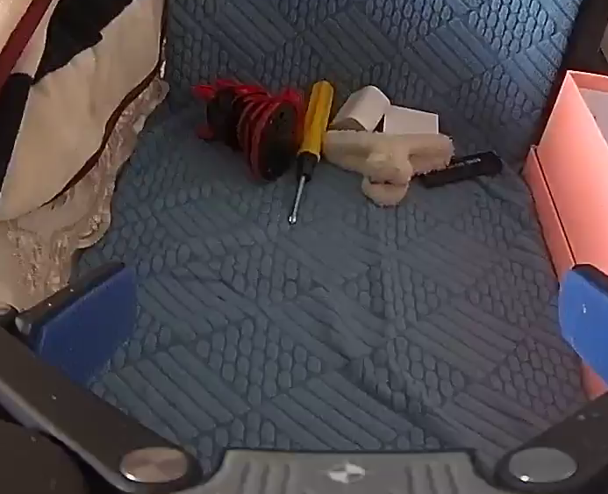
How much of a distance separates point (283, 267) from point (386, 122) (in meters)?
0.18

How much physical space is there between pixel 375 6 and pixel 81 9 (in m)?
0.25

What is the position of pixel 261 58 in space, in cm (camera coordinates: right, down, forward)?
(-4.0, -17.0, 58.5)

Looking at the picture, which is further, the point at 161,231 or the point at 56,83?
the point at 161,231

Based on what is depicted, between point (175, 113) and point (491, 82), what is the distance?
294 millimetres

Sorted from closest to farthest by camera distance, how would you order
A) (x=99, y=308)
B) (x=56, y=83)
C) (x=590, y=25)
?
(x=99, y=308) < (x=56, y=83) < (x=590, y=25)

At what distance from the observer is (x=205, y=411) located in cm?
41.6

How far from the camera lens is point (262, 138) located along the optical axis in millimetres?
539

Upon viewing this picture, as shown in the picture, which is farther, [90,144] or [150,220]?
[150,220]

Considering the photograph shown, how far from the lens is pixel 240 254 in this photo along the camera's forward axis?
1.664ft

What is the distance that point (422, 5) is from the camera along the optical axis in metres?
0.54

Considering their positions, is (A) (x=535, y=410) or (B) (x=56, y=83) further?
(A) (x=535, y=410)

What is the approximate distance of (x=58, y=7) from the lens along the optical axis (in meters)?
0.40

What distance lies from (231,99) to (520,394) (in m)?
0.34

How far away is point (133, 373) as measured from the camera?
16.79 inches

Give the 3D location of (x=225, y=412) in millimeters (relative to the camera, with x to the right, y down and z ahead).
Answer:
(-51, 108, 418)

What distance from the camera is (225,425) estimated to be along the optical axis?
1.351 ft

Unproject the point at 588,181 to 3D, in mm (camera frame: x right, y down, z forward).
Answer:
(222, -46, 484)

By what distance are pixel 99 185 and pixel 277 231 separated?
14.4 centimetres

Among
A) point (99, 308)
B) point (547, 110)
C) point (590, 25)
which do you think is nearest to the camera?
point (99, 308)

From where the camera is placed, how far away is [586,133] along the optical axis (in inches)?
19.31

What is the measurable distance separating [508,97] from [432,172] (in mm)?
100

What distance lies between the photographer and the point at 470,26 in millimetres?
541
